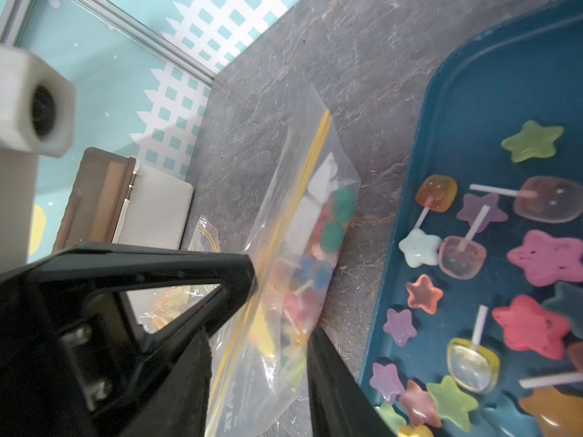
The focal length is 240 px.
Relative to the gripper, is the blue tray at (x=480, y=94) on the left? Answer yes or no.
no
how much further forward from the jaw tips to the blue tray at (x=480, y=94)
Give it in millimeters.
The blue tray at (x=480, y=94) is 121 millimeters ahead.
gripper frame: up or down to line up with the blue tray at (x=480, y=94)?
Shift up.
